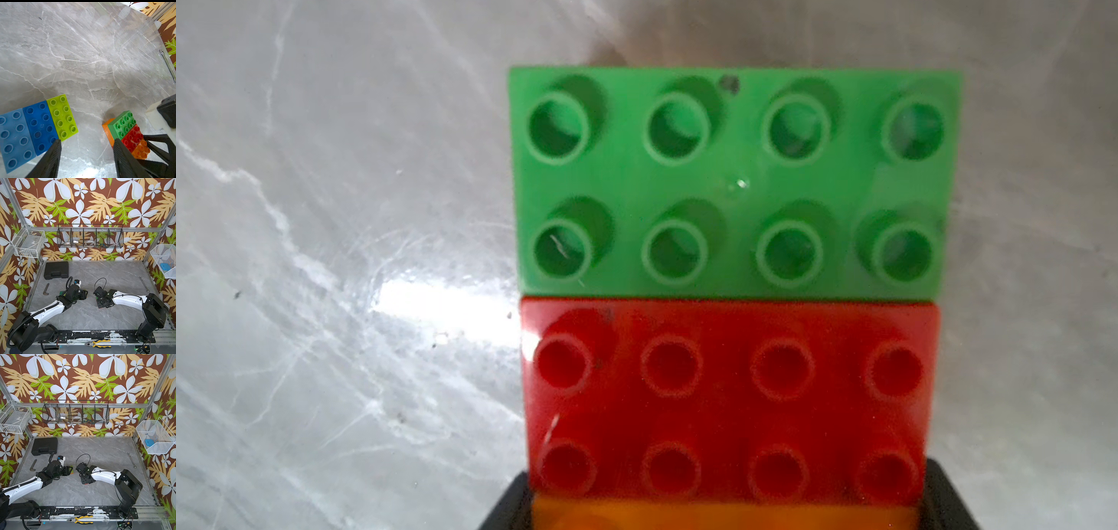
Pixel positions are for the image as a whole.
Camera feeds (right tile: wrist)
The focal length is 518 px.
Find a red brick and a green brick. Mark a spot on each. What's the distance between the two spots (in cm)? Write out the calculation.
Red brick: pixel (729, 403), depth ≈ 7.7 cm
Green brick: pixel (738, 186), depth ≈ 7.2 cm
Difference in the image plane ≈ 3.0 cm
Depth difference = 7.7 − 7.2 = 0.5 cm
Distance = √(difference in the image plane² + depth difference²) = √(3.0² + 0.5²) = 3.0 cm
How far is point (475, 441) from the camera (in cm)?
12.7
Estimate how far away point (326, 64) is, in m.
0.11
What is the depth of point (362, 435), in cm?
12.8
